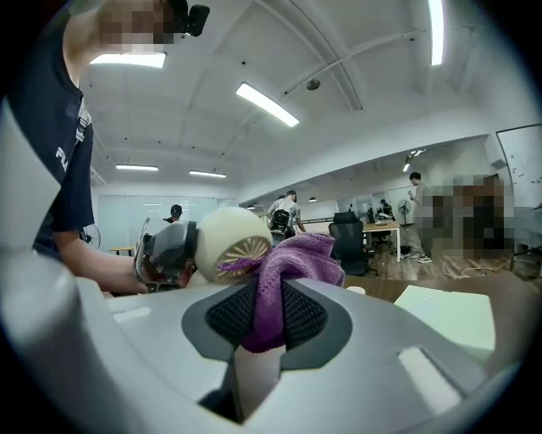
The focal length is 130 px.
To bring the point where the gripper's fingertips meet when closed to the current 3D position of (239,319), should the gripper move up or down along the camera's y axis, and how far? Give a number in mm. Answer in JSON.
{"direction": "down", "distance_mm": 23}

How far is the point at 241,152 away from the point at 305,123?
2.318 m

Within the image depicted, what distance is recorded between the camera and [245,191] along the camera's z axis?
536.4 centimetres

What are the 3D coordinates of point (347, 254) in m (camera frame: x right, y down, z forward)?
(1.103, 0.623, 1.640)

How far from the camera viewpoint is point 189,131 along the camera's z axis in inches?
109.38

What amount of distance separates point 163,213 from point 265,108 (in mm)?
4577

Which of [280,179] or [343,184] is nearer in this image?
[280,179]

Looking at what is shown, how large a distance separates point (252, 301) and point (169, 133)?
4.319 metres

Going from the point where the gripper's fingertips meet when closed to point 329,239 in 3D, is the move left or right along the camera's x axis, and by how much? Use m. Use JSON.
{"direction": "right", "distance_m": 0.064}

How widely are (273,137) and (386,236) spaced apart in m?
4.543

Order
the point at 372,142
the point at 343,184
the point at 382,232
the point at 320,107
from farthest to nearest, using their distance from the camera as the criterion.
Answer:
1. the point at 343,184
2. the point at 382,232
3. the point at 320,107
4. the point at 372,142

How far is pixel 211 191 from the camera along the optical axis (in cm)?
508.3

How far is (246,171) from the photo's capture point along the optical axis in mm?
5133

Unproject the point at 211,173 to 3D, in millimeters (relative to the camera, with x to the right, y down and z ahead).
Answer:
(-1928, -1230, 3785)

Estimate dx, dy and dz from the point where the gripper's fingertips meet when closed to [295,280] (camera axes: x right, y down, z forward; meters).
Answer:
(0.026, 0.000, -0.016)

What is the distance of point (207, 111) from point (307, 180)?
10.029ft

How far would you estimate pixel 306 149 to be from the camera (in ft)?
10.373

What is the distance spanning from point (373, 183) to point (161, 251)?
18.581 ft

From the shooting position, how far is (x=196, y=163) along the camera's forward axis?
4.289 metres

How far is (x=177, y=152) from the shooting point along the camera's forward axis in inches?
134.67

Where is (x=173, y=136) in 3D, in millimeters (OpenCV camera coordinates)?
(-2743, -2113, 2732)

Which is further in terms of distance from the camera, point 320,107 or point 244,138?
point 244,138

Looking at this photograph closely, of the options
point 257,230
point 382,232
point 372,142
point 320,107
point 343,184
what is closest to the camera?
point 257,230

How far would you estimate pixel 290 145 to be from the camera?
3520 mm

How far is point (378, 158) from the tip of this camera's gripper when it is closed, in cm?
308.2

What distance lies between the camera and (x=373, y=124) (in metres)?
1.938

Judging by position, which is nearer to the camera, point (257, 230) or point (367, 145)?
point (257, 230)
